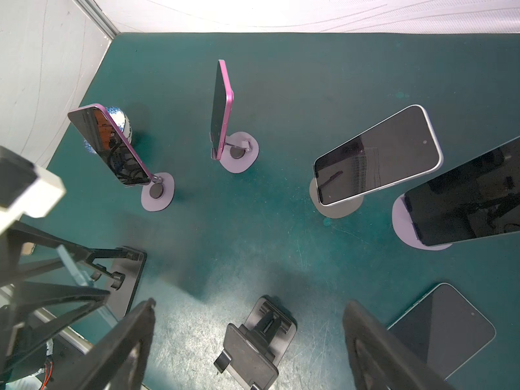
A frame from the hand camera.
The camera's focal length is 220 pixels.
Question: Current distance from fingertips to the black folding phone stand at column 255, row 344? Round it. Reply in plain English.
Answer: The black folding phone stand at column 255, row 344 sits 18 centimetres from the gripper's fingertips.

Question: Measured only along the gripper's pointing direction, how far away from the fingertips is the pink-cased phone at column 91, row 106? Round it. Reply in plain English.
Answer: Moving straight along its axis, the tool tip reaches the level of the pink-cased phone at column 91, row 106 after 28 centimetres.

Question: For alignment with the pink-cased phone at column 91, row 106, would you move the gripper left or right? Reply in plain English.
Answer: To line up with the pink-cased phone at column 91, row 106, the gripper must shift left.

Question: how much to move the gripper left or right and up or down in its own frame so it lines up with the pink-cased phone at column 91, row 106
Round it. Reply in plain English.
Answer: The in-plane displacement from the gripper axis to the pink-cased phone at column 91, row 106 amounts to 23 centimetres to the left and 5 centimetres up.

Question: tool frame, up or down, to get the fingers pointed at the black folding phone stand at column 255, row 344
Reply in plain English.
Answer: For pointing at the black folding phone stand at column 255, row 344, the required vertical shift in gripper coordinates is down.

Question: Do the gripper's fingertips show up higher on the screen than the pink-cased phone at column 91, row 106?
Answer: No.

